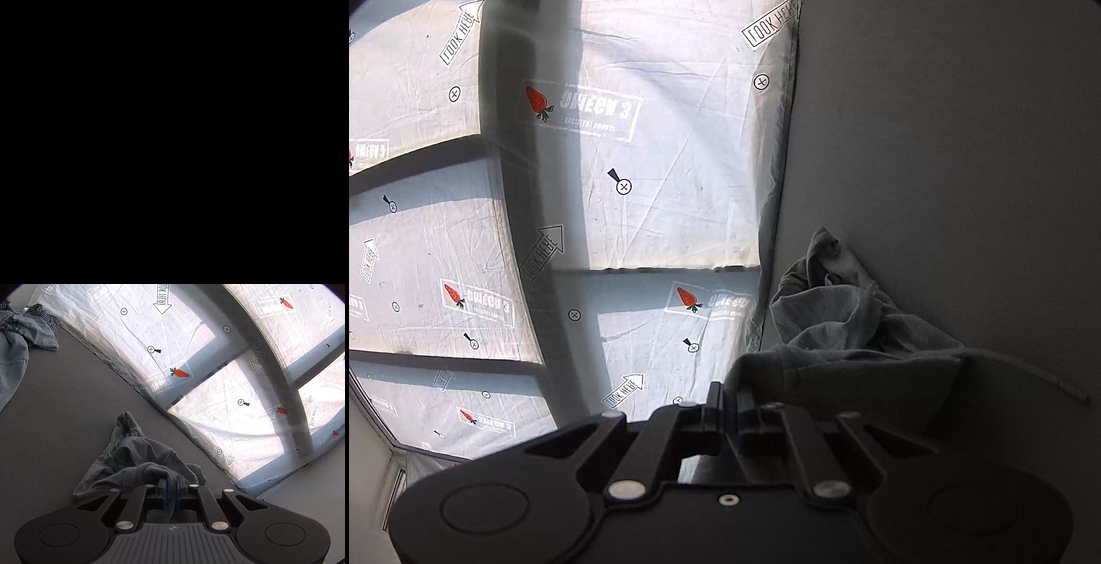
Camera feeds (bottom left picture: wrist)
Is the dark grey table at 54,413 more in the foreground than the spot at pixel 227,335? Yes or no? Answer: yes
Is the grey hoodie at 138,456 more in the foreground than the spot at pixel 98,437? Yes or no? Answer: yes
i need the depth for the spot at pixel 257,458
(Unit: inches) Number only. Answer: 31.7
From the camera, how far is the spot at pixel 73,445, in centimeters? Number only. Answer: 27.8
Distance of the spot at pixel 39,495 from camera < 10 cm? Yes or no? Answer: no
